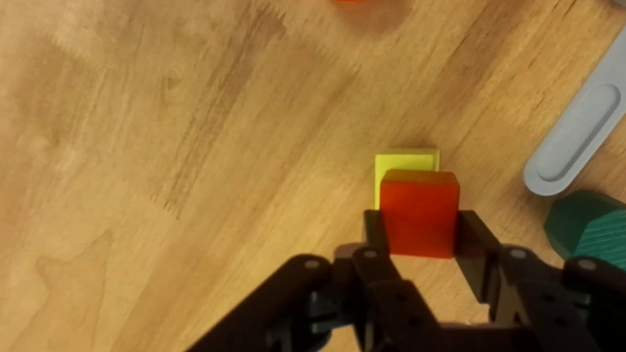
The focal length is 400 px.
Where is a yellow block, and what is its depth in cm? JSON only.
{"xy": [397, 158], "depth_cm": 19.2}
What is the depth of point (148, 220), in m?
0.246
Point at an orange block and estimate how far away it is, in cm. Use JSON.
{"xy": [419, 193], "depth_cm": 16.9}
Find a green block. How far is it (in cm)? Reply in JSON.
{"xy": [599, 228], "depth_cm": 17.7}
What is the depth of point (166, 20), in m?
0.217
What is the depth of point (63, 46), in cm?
22.8
